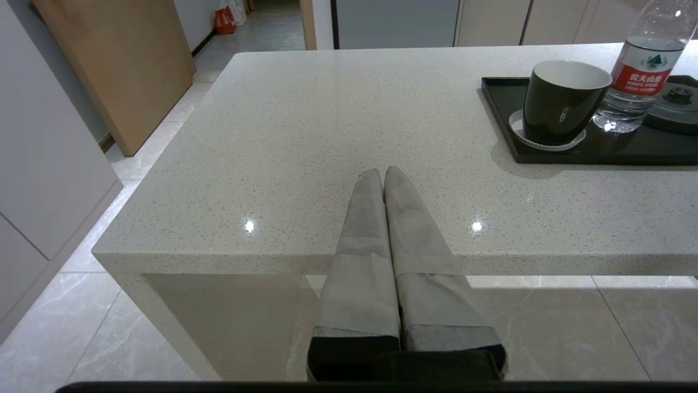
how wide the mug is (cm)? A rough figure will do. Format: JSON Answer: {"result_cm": 8}
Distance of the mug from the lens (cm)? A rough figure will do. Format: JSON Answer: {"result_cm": 45}
